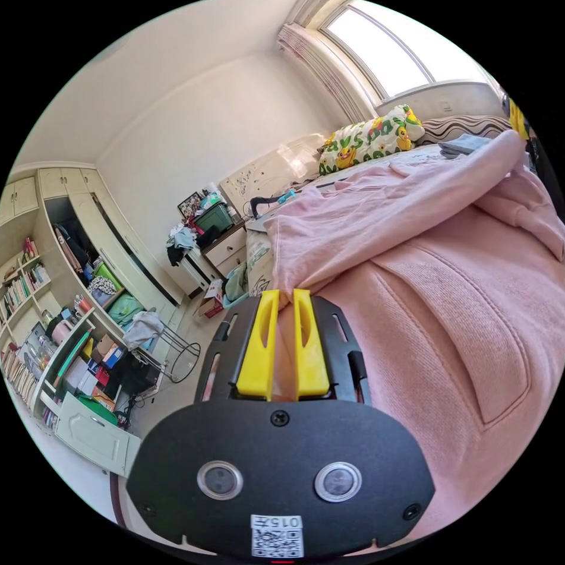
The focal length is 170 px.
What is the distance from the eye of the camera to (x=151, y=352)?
1.459 metres

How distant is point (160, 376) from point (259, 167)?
2.937 meters

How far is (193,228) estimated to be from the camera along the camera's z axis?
1.916 m

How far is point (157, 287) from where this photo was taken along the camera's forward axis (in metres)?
2.116

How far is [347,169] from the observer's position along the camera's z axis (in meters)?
1.307

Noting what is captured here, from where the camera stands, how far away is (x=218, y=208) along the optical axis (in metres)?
1.944

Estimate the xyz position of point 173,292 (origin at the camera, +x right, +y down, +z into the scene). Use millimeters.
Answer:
(-1740, 140, 2320)

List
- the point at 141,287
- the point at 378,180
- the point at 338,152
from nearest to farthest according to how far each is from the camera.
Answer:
the point at 378,180 < the point at 338,152 < the point at 141,287

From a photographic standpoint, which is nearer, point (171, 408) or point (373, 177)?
point (373, 177)

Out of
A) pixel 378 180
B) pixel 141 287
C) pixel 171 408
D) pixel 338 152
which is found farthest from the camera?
pixel 141 287

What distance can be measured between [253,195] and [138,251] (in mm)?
1962

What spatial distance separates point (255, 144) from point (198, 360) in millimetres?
2869

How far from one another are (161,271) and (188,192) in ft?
4.348

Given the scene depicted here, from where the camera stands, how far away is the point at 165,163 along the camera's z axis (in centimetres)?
179.7

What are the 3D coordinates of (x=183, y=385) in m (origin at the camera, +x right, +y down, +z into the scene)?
(-0.814, 0.834, 1.066)

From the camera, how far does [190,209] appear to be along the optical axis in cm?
218.9

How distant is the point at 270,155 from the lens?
2.074 m

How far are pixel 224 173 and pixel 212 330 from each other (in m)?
2.181

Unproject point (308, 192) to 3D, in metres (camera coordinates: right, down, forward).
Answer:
(0.086, -0.305, 0.516)

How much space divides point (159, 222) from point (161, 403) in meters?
2.506

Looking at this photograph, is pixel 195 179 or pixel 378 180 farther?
pixel 195 179

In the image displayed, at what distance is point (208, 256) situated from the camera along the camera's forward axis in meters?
1.876
